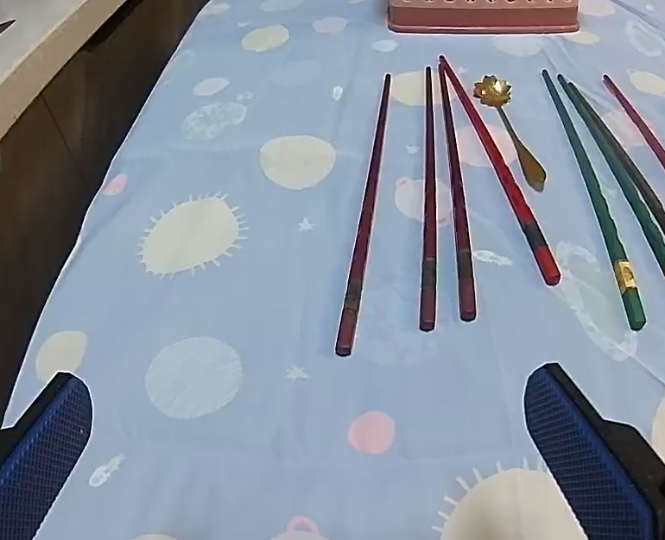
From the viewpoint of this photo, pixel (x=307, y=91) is 39 cm away.
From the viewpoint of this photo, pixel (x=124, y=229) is 32 cm away.
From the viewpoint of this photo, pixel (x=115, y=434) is 22 cm away.
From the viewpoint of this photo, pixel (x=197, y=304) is 27 cm away.
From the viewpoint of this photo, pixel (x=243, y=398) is 23 cm away.
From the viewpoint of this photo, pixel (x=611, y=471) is 8 cm away.
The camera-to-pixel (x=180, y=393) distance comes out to 24 cm.
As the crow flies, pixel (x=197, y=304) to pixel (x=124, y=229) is 9 cm.
